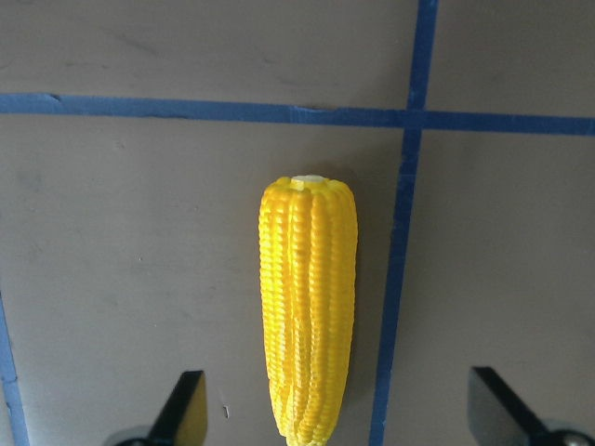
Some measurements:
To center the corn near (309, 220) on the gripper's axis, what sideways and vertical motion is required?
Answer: 0.008 meters to the left, 0.055 meters up.
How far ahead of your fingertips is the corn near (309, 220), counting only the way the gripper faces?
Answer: Approximately 0.044 meters.
